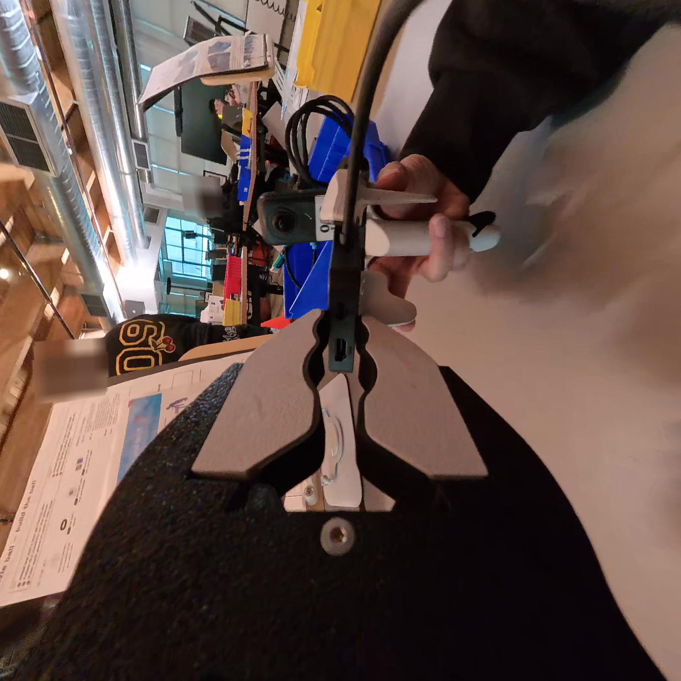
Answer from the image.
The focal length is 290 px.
Estimate the distance from the camera to the spot at (112, 112). Answer in millimetres.
4914 mm.
What is the depth value of the spot at (286, 336)? Answer in millimetres.
108 mm.
depth of the spot at (516, 78)
Answer in millimetres.
181 mm.
State how much farther from the camera the spot at (50, 326) is than the spot at (292, 339). Answer in millimetres.
4568 mm.
I need to know which of the spot at (273, 184) and the spot at (584, 520) is farther from the camera.
The spot at (273, 184).
how far away is the spot at (292, 339) from the spot at (50, 326)
Answer in millimetres.
6577 mm.
